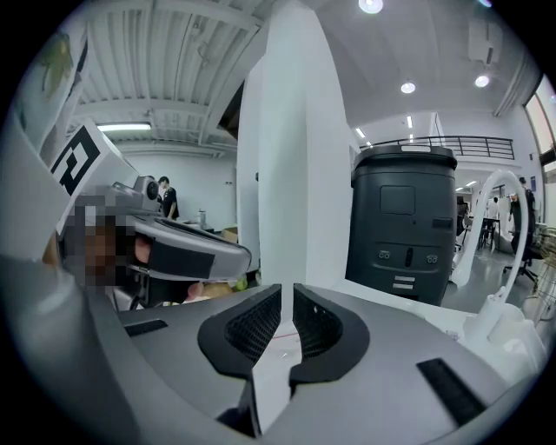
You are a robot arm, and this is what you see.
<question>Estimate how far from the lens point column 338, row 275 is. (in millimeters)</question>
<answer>411</answer>
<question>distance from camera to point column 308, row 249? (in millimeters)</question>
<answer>284</answer>
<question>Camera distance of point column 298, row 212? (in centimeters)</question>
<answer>29</answer>
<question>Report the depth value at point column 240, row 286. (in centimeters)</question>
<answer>118</answer>
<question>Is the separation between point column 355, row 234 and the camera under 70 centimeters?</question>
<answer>Yes.</answer>
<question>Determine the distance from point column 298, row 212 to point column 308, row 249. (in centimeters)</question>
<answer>8</answer>
